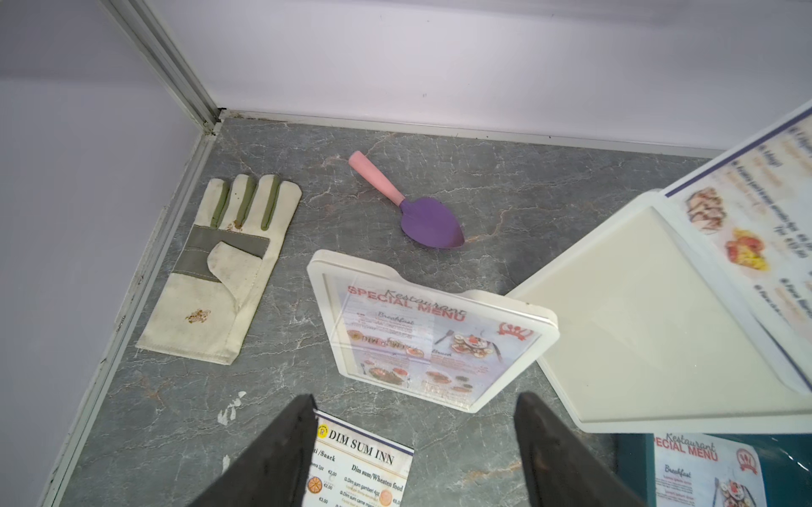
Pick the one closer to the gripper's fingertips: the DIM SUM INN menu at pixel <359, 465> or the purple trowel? the DIM SUM INN menu
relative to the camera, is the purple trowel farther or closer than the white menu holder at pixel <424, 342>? farther
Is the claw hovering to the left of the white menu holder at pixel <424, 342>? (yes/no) yes
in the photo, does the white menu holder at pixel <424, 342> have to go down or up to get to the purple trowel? up
